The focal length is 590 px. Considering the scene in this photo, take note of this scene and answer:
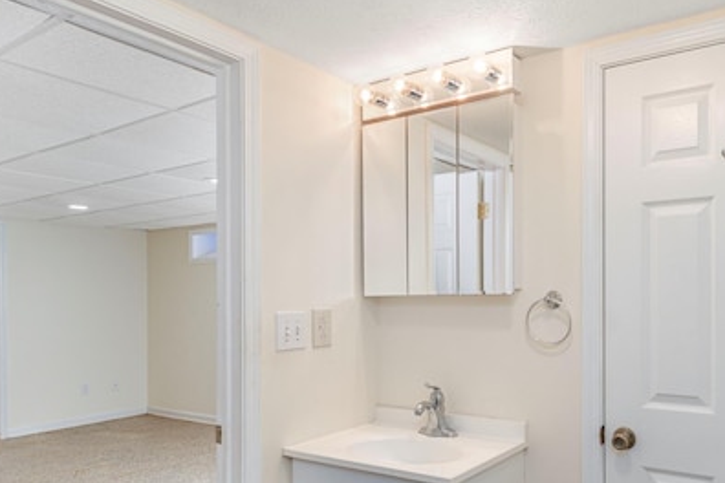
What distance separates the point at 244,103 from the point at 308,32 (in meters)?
0.29

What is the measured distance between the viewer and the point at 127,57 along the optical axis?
6.90 ft

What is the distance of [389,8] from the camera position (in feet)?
5.61

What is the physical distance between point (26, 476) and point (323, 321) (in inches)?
146

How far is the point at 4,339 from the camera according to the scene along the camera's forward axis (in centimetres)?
598

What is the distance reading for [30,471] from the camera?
187 inches

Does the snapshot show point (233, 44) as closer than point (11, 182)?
Yes

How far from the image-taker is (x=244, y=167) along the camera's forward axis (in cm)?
188

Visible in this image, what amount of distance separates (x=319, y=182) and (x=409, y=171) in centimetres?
33

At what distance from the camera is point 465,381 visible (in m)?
2.07

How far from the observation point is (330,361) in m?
2.13

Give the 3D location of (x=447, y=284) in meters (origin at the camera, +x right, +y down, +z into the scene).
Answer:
(0.31, 0.16, 2.08)

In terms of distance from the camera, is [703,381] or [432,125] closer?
[703,381]

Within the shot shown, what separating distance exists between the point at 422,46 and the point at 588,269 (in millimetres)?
898

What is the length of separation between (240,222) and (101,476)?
11.8ft

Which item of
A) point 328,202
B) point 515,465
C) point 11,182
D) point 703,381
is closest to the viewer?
point 703,381

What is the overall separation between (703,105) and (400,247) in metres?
1.11

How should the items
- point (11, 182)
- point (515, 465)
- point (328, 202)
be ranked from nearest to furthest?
1. point (515, 465)
2. point (328, 202)
3. point (11, 182)

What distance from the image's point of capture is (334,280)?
2189mm

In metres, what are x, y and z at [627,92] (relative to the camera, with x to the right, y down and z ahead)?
(0.82, -0.46, 1.77)

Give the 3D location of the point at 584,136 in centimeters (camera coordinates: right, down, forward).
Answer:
(71, -34, 184)

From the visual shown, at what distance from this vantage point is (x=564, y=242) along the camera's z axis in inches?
73.4

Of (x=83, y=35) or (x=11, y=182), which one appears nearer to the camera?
(x=83, y=35)
